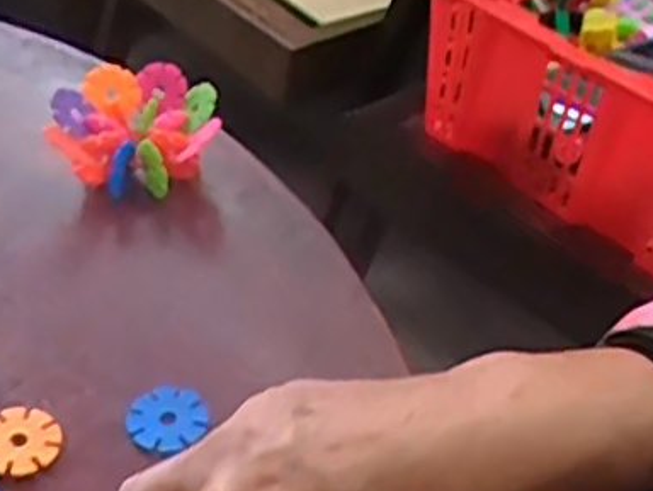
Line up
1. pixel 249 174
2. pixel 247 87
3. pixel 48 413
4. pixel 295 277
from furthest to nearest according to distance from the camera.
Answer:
pixel 247 87 → pixel 249 174 → pixel 295 277 → pixel 48 413

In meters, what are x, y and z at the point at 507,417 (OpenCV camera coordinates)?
(0.051, 0.048, 0.276)

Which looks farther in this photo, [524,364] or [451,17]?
[451,17]

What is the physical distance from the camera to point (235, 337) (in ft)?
1.431

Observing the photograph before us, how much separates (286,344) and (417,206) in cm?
44.8

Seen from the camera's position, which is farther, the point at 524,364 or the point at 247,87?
the point at 247,87

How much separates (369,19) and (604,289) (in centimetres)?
41.9

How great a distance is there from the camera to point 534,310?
80.2 cm

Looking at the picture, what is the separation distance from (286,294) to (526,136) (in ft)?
1.336

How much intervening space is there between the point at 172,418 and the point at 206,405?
15 mm

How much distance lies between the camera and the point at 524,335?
82.7 cm

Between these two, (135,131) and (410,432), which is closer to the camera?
(410,432)

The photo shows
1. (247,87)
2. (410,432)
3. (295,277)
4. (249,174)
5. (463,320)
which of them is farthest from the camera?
(247,87)

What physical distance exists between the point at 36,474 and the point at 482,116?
54.3 centimetres

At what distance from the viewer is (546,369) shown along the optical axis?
29.2 cm

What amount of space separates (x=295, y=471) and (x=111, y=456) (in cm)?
14.2

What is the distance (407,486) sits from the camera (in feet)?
0.873

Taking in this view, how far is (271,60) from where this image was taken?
3.327 ft

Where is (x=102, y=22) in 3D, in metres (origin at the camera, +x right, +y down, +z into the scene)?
(-0.285, -0.284, 1.270)

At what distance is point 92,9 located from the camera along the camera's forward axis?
1.273m

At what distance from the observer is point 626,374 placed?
0.949 ft

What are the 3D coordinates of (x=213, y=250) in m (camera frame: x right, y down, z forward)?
(-0.055, 0.003, 0.481)

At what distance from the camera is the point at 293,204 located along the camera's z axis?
502 mm
